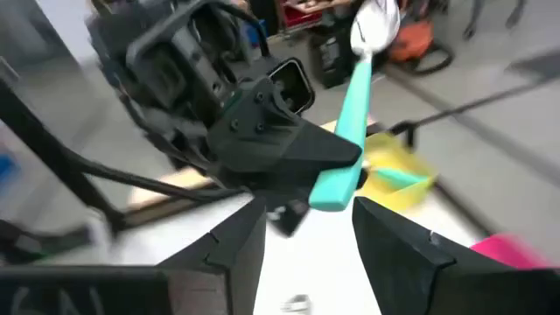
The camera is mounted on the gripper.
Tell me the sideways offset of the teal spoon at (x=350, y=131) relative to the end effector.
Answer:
Right by 0.027 m
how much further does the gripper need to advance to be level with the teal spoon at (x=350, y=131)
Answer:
Approximately 0.052 m
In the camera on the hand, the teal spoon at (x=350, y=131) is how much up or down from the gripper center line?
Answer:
Up by 0.016 m
